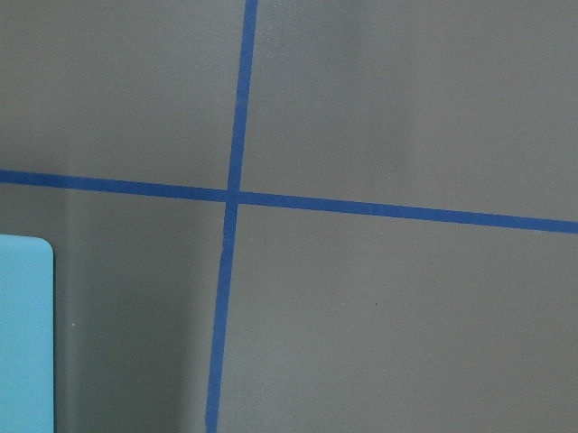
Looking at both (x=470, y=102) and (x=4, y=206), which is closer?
(x=4, y=206)

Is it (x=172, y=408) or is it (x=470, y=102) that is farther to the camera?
(x=470, y=102)

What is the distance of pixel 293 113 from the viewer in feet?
1.144

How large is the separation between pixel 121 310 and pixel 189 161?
0.434ft

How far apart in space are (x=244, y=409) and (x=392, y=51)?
32.5 cm

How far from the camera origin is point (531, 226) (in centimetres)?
36.4

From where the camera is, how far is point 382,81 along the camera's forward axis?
355mm

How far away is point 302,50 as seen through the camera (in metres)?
0.351

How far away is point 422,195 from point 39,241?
31.2 cm

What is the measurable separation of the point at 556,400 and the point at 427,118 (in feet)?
0.890

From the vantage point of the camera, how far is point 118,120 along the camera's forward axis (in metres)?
0.337

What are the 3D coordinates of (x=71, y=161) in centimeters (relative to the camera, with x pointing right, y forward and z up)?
(-17.4, 33.3, 4.3)

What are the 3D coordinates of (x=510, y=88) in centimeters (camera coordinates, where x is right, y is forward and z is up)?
(19.4, 36.5, 11.1)

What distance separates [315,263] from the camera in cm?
34.8

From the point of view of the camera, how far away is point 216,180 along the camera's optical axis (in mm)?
342

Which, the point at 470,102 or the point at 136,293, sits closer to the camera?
the point at 136,293

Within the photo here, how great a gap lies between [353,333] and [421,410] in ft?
0.291

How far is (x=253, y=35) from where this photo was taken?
0.348 m

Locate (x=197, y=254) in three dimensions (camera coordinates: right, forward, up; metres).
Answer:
(-0.075, 0.340, -0.033)

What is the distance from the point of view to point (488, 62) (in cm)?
36.3

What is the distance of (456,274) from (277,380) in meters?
0.176
